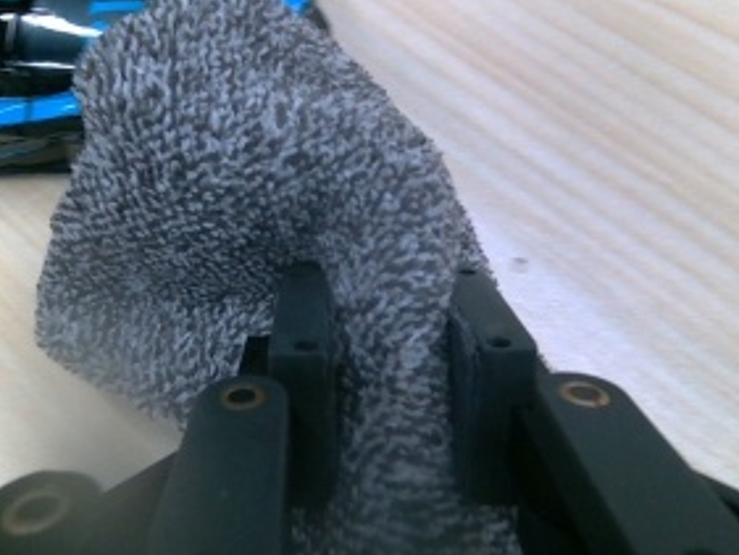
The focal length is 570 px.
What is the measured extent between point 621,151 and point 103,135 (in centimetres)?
11.0

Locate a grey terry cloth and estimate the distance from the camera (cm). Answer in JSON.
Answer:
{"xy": [245, 203], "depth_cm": 8.3}

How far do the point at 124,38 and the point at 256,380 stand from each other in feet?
0.169

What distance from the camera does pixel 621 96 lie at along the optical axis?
13.6 cm

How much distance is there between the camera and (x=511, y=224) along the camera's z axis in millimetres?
130

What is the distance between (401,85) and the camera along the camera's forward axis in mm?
141

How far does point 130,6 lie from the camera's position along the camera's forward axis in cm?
12.4

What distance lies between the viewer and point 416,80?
141mm

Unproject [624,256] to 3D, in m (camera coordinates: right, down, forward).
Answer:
(0.055, -0.005, 0.127)

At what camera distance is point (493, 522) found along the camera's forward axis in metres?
0.076

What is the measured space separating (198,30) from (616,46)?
0.104m

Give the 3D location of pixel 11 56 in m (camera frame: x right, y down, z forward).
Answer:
(-0.078, -0.048, 0.118)

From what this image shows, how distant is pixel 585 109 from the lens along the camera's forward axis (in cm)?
13.6

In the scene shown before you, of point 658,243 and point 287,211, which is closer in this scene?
point 287,211

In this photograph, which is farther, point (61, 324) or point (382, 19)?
point (382, 19)

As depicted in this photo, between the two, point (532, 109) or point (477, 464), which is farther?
point (532, 109)

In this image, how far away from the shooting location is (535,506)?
68mm

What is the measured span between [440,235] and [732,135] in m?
0.089
